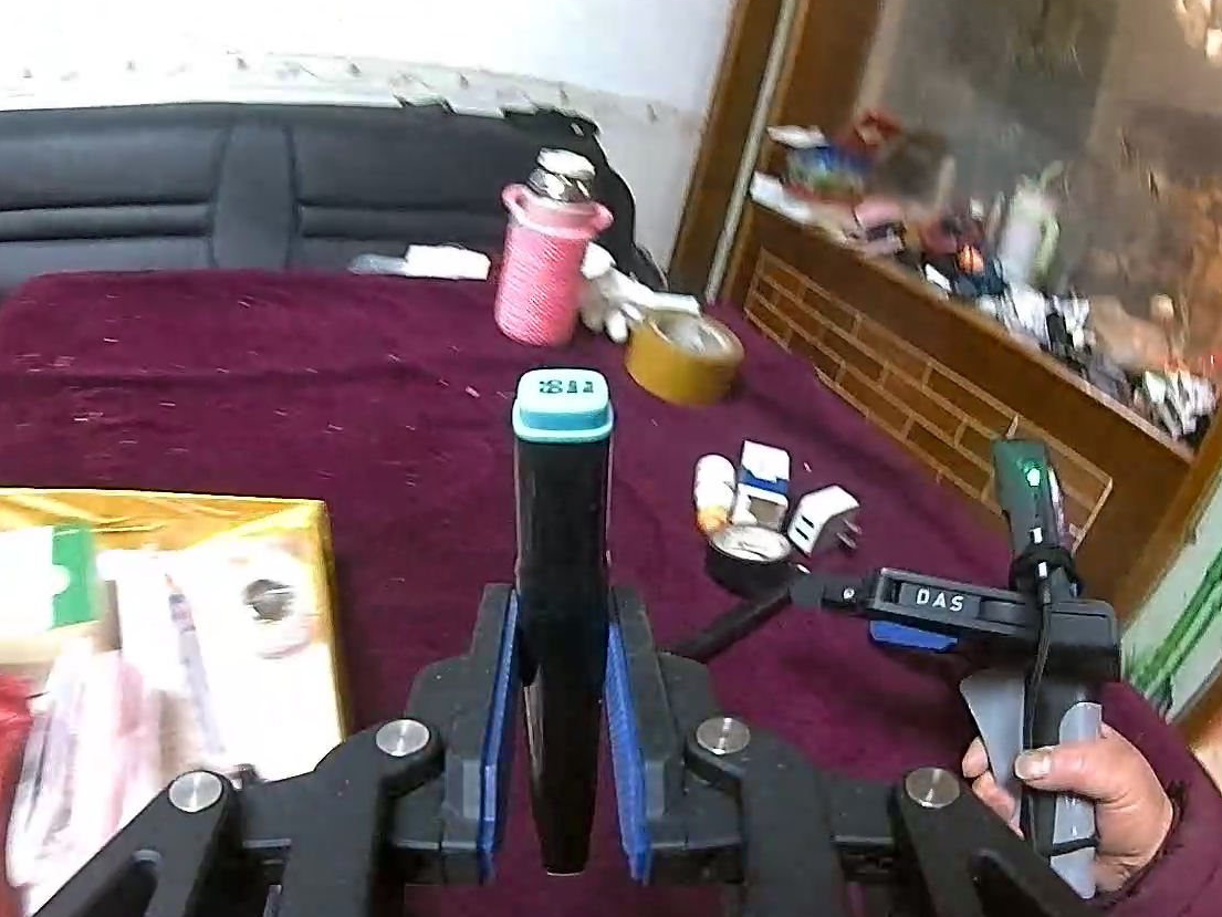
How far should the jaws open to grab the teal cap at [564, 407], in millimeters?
14 mm
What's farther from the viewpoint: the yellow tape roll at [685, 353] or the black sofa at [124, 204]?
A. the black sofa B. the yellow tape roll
A
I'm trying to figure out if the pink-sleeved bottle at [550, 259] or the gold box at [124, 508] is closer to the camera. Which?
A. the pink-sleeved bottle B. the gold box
B
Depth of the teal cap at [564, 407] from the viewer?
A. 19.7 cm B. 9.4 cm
B
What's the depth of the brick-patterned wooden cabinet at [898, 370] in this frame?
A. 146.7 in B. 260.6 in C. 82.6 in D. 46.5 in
D
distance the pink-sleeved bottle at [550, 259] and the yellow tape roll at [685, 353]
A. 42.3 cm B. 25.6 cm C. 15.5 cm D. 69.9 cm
C
